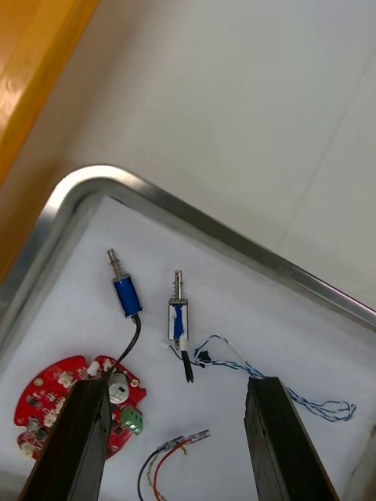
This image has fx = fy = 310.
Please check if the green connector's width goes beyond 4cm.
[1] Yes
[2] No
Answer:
2
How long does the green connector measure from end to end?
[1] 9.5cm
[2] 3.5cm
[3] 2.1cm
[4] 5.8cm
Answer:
3
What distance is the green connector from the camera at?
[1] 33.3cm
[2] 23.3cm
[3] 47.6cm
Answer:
2
